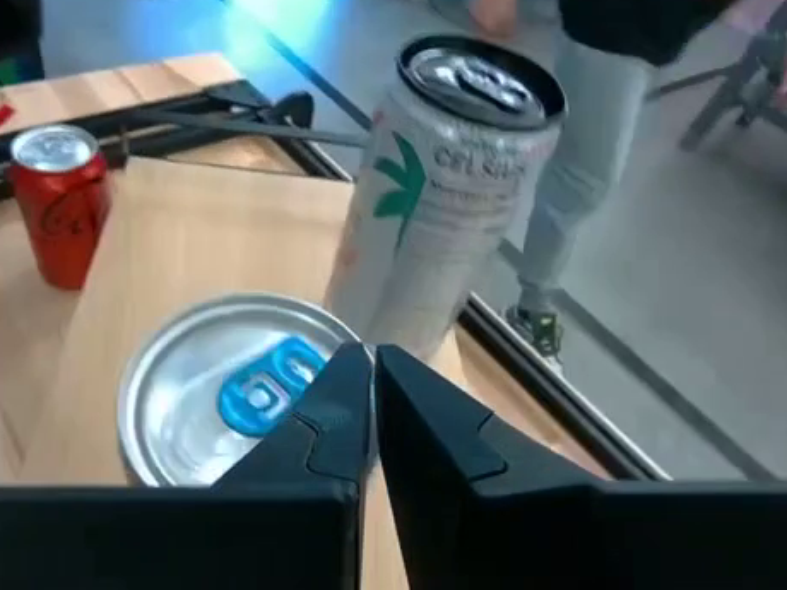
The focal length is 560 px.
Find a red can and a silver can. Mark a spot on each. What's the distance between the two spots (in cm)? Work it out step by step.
Red can: pixel (60, 165), depth ~ 37.5 cm
Silver can: pixel (471, 110), depth ~ 15.5 cm
Offset across the image ~ 22.3 cm
Depth offset = 37.5 - 15.5 = 22.0 cm
Distance = sqrt(offset across the image**2 + depth offset**2) = sqrt(22.3**2 + 22.0**2) = 31.3 cm
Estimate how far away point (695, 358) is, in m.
1.67
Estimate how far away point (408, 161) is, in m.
0.17
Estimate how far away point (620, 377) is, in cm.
157.9
